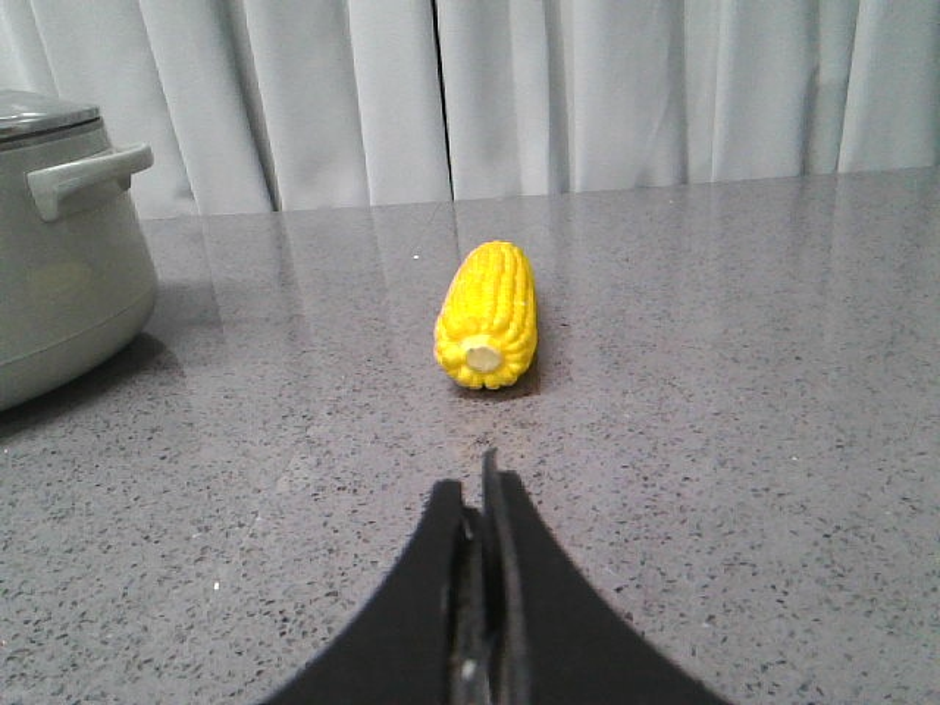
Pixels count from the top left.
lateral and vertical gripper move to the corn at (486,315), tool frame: right 0.6 cm / down 4.2 cm
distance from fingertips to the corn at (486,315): 23.5 cm
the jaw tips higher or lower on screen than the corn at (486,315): lower
